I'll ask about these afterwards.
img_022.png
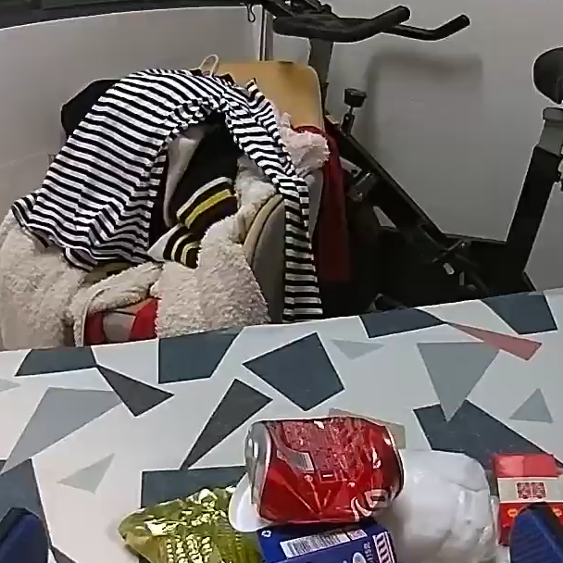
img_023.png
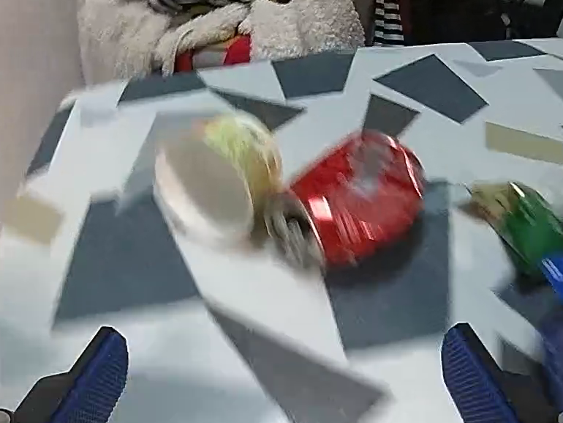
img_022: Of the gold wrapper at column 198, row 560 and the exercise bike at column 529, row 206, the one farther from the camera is the exercise bike.
